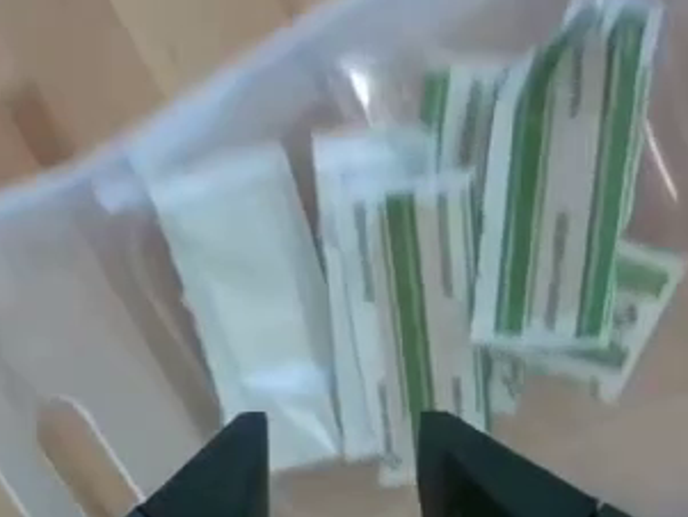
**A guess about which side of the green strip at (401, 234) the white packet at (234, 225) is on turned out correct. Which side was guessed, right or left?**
left

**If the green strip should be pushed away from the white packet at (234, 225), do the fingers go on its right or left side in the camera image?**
left

